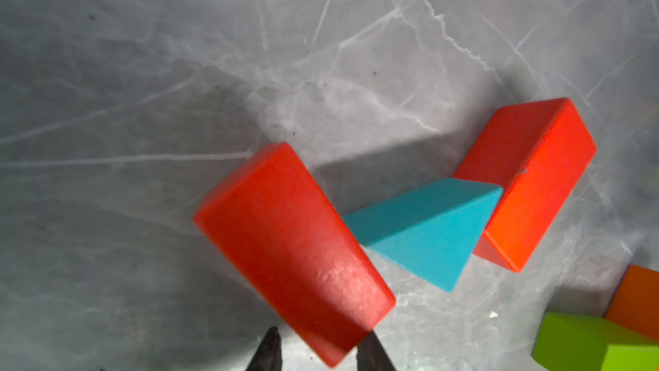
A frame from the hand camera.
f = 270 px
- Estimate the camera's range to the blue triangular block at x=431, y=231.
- The blue triangular block at x=431, y=231 sits about 0.085 m away.
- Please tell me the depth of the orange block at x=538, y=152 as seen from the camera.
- Roughly 0.096 m.
